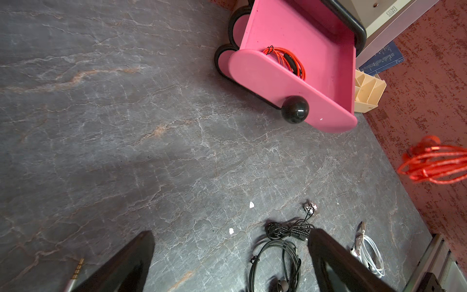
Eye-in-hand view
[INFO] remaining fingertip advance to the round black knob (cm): 11.6
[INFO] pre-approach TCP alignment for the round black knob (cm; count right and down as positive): +7.0, -4.0
